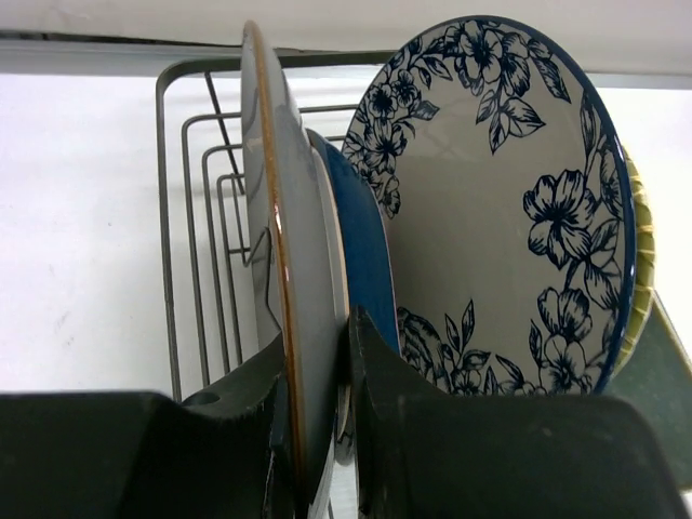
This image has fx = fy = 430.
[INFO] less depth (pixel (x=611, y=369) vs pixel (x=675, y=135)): pixel (x=611, y=369)
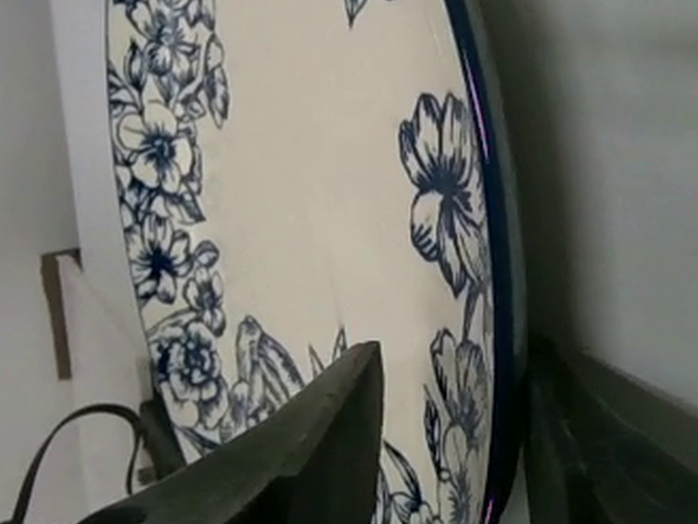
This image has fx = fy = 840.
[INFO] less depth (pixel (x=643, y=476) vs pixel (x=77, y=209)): pixel (x=643, y=476)
